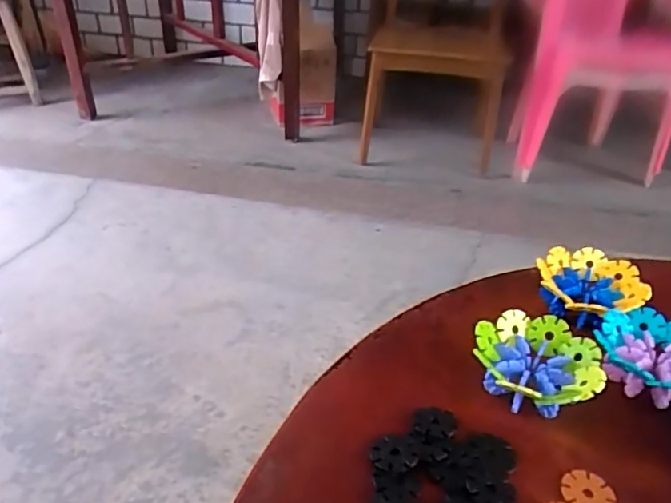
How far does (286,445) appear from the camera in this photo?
374 millimetres

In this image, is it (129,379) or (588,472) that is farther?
(129,379)

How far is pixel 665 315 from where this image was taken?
45.1cm

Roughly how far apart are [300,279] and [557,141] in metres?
0.94

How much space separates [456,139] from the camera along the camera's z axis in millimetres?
1990

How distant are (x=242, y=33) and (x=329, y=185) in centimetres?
128.6

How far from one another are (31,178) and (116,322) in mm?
748

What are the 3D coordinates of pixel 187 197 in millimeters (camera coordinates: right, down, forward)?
(-465, -171, 1706)

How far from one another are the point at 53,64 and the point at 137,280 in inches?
62.59

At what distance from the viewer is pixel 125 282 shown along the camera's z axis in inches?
55.49

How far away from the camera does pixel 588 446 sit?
38.6 cm

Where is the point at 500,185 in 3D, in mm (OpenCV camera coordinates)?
(525, -209, 1766)

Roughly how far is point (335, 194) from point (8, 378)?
3.328 feet

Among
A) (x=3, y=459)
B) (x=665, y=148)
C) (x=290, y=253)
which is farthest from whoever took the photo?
(x=665, y=148)

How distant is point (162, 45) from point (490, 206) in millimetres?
1833

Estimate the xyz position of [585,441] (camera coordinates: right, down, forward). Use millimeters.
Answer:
(176, 134, 390)

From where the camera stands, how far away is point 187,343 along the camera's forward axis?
1.21m

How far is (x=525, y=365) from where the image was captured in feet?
1.34

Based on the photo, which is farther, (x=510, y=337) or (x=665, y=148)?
(x=665, y=148)

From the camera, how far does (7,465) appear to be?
922 mm

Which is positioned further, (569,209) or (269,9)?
(269,9)

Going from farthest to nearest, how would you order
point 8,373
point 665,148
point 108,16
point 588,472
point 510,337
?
1. point 108,16
2. point 665,148
3. point 8,373
4. point 510,337
5. point 588,472

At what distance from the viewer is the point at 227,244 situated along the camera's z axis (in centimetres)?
148.5
